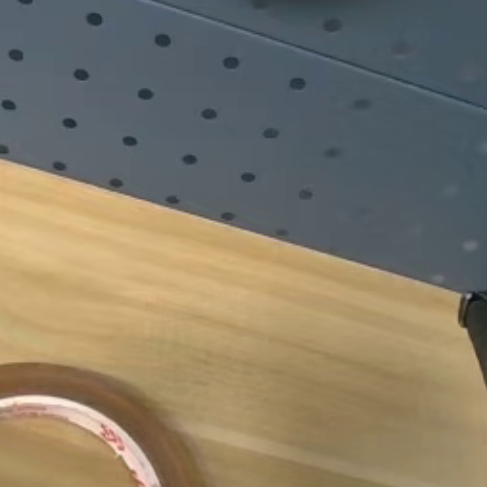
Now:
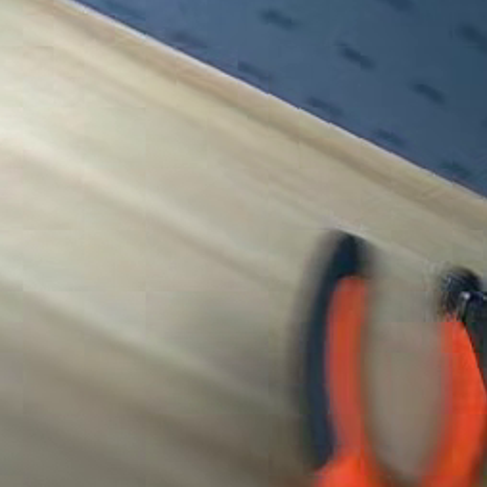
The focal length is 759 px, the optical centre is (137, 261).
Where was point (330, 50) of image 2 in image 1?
out of view
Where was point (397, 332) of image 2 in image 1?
out of view
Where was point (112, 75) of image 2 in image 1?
out of view
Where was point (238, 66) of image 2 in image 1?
out of view
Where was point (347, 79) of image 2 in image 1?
out of view
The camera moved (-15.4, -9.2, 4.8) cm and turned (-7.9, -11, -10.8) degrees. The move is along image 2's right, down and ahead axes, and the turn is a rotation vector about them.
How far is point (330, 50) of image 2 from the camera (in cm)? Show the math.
Match in image 1: out of view, so can't triangulate
Estimated depth ≈ 22.6 cm
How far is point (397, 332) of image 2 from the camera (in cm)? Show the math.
Match in image 1: out of view, so can't triangulate
Estimated depth ≈ 22.5 cm
